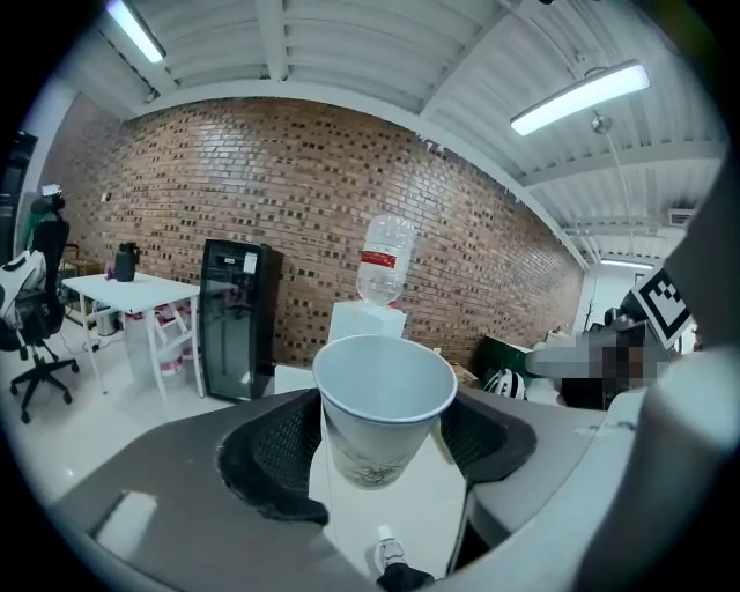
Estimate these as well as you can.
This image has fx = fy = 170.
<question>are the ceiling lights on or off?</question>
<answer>they're on</answer>
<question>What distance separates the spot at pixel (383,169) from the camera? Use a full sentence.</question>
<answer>The camera sees the spot at pixel (383,169) at a depth of 1236 millimeters.</answer>
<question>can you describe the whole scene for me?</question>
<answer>a gripper is holding a pale cup with a plant-like print near its base, seen through a round fisheye view. behind it is a room with a brick wall, a water dispenser with a big clear jug on top, a dark cabinet with a glass-like door and a white table. there's an office chair off to the left and lights hanging from a white ceiling.</answer>
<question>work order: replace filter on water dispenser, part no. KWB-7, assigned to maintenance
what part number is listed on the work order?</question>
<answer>KWB-7</answer>
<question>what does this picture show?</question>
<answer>a robot-style gripper holding a light-colored cup in a room with a brick wall, a water dispenser and some office furniture.</answer>
